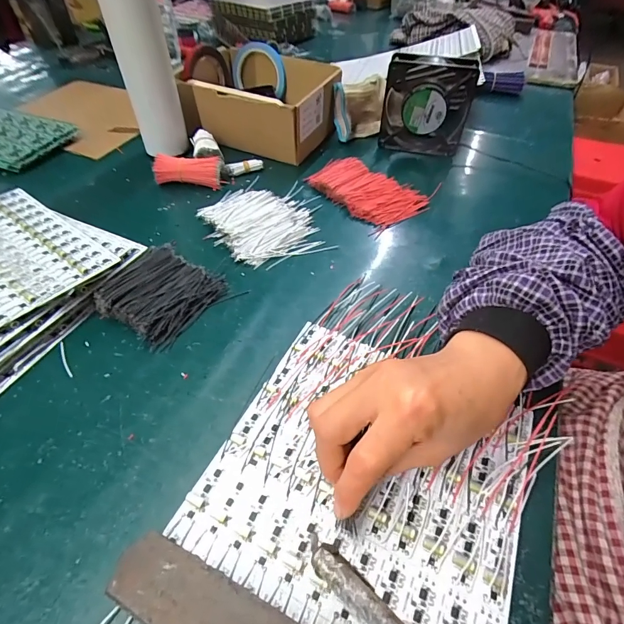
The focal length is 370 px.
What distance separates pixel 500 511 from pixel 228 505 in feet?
0.574

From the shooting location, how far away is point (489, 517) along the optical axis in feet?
0.782

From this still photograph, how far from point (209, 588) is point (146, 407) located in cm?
14.0

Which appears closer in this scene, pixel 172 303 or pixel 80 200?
pixel 172 303

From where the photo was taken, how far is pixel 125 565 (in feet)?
0.654

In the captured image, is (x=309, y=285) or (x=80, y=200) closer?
(x=309, y=285)

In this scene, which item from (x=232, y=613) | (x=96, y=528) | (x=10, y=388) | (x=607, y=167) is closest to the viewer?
(x=232, y=613)

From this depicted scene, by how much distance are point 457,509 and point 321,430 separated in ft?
0.363

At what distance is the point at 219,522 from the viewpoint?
23.4 cm

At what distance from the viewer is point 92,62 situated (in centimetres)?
87.3

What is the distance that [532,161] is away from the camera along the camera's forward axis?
21.86 inches

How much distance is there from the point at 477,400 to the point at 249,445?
15.6 centimetres

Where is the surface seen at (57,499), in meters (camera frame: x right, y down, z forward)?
(-0.167, 0.123, 0.244)

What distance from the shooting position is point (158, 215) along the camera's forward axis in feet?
1.542

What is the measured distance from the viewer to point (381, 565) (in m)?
0.220

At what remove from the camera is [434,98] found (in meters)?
0.510

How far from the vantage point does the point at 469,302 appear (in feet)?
0.931

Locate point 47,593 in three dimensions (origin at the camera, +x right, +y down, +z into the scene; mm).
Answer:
(-149, 159, 210)

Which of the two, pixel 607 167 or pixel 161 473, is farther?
pixel 607 167

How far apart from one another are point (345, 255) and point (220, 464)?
0.252 m

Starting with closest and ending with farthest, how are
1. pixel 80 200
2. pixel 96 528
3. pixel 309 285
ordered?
pixel 96 528 → pixel 309 285 → pixel 80 200

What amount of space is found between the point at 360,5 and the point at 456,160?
122.6cm

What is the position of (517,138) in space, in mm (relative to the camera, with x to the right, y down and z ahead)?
(334, -282, 605)
